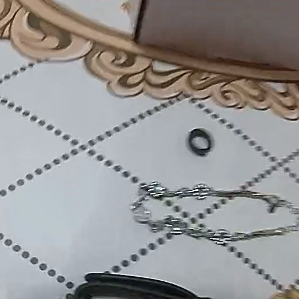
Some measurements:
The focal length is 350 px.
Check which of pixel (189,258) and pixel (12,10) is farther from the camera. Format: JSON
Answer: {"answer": "pixel (12,10)"}
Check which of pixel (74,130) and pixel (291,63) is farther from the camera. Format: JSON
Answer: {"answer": "pixel (291,63)"}
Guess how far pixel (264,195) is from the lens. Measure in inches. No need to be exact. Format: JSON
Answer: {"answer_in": 7}
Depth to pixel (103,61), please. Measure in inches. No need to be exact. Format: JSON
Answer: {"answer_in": 7}
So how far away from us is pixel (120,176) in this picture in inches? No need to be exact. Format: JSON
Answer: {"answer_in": 7}
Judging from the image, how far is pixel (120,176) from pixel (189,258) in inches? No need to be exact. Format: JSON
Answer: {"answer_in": 2}
